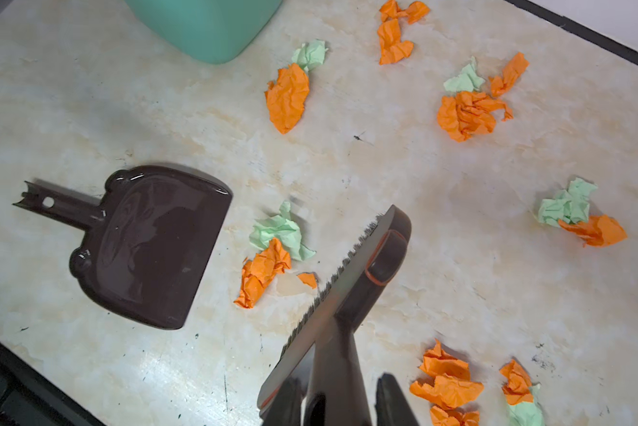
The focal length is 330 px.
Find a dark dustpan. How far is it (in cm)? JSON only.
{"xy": [137, 263], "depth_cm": 38.6}
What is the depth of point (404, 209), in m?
0.407
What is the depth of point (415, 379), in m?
0.361
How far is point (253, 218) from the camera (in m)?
0.404
